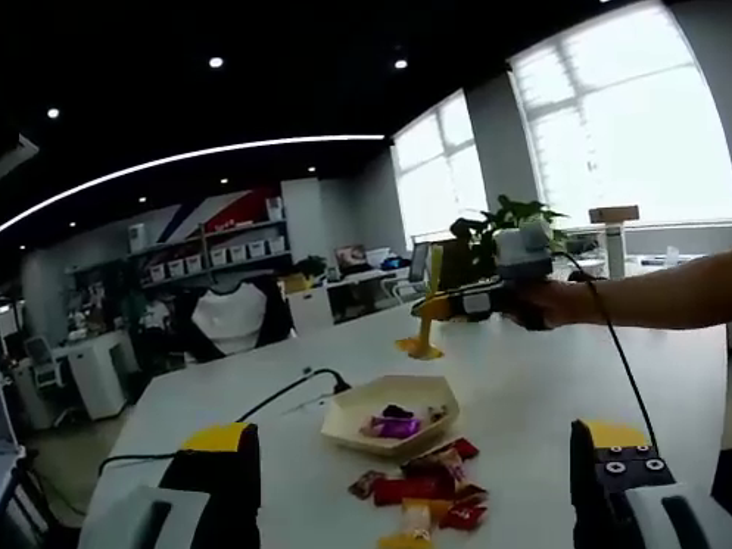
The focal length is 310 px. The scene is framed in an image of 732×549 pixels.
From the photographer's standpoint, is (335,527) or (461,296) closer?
(335,527)

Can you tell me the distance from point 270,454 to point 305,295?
2527 mm

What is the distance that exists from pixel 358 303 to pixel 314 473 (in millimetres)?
3876

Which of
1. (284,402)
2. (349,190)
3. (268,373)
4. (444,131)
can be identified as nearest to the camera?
(284,402)

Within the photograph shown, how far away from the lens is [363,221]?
5.437 meters

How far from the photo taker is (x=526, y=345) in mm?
592

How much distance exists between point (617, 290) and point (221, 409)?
734 mm

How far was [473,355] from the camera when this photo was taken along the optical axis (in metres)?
0.614

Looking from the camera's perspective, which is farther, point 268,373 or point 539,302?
point 268,373

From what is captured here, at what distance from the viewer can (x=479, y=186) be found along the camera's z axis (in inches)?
117.48

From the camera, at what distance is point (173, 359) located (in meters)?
3.390

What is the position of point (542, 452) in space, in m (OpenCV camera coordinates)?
(0.194, 0.204, 0.265)

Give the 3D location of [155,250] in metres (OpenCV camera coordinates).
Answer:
(-3.651, -0.442, 4.395)

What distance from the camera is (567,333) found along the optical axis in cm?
58.5

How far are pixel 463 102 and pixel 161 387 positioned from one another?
350.6 centimetres

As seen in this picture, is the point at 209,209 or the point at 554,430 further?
the point at 209,209

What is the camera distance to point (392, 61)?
266.6cm

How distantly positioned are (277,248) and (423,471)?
494.0cm

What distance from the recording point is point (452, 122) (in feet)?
10.253

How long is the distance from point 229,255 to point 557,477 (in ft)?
16.617

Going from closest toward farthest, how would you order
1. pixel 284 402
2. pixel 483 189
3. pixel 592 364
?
pixel 592 364
pixel 284 402
pixel 483 189

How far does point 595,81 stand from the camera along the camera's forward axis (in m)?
1.530

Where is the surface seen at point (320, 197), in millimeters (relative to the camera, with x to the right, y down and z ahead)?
(-832, -1350, 5339)
